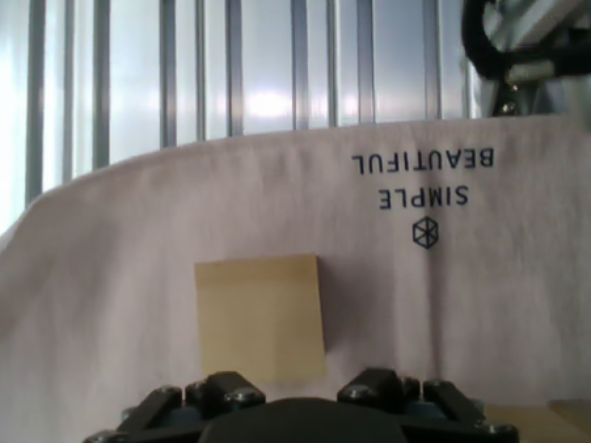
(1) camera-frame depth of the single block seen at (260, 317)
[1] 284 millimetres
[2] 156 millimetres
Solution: 1
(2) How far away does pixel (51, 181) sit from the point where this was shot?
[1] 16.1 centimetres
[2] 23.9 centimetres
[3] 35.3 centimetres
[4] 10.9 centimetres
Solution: 3
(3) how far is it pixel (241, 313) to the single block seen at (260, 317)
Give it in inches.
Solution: 0.4 inches
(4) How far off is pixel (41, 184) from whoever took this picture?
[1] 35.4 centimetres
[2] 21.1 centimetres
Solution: 1
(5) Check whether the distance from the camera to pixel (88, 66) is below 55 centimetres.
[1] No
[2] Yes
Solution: 2
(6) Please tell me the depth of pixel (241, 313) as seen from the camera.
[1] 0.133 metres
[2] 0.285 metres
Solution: 2
